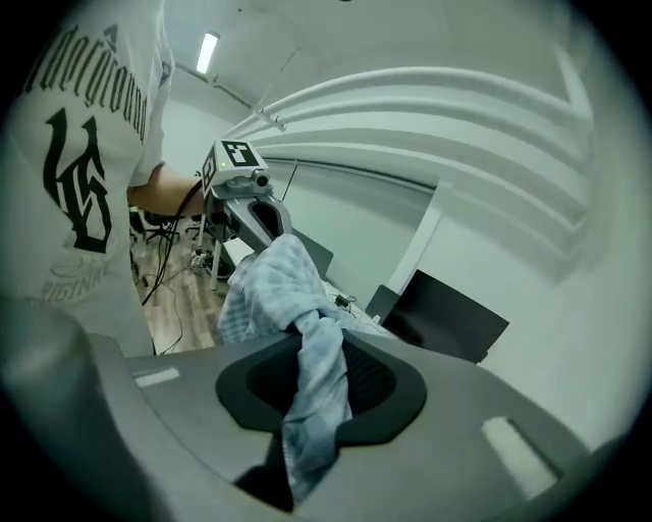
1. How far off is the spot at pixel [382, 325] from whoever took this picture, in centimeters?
74.5 centimeters
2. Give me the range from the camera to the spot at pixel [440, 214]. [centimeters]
75.8 centimeters
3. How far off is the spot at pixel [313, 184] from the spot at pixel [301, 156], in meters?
0.418 meters
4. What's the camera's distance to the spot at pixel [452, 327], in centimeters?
57.6 centimeters
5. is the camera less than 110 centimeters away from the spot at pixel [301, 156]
no
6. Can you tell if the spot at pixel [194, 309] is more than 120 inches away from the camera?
no
